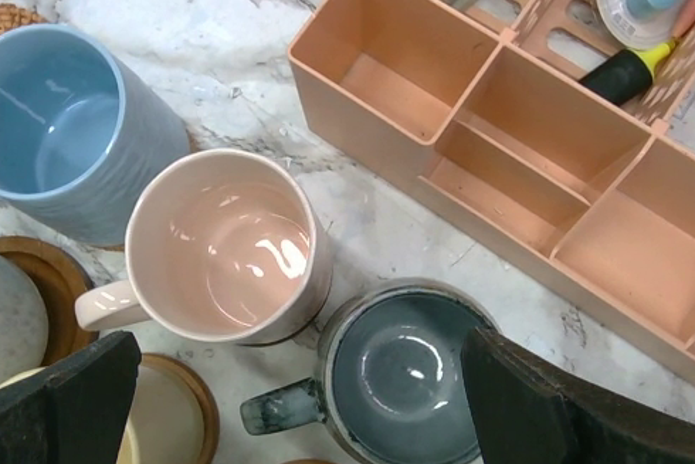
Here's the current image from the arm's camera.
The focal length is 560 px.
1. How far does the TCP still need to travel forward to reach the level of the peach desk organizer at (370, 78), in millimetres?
235 mm
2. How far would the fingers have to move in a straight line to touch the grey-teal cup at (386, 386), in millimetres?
173 mm
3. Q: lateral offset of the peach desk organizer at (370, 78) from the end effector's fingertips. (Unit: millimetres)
Right 39 mm
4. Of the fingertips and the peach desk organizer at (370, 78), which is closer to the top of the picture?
The peach desk organizer at (370, 78)
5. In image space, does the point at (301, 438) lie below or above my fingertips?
Below
